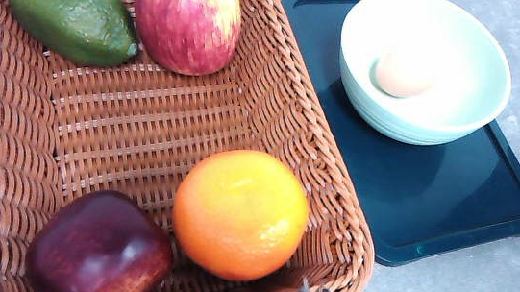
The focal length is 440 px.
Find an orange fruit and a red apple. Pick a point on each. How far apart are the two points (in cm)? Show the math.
Orange fruit: at (241, 210), depth: about 22.8 cm
Red apple: at (187, 7), depth: about 27.5 cm
Gap in the image plane: about 13.3 cm
Depth gap = 27.5 - 22.8 = 4.7 cm
Straight-line distance = sqrt(gap in the image plane^2 + depth gap^2) = sqrt(13.3^2 + 4.7^2) = 14.1 cm
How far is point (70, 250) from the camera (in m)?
0.203
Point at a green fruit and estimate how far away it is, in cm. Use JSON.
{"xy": [58, 4], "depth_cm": 27.1}
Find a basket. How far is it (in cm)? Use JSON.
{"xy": [126, 129], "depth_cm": 30.0}
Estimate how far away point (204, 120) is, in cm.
31.8
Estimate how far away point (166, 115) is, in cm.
31.2
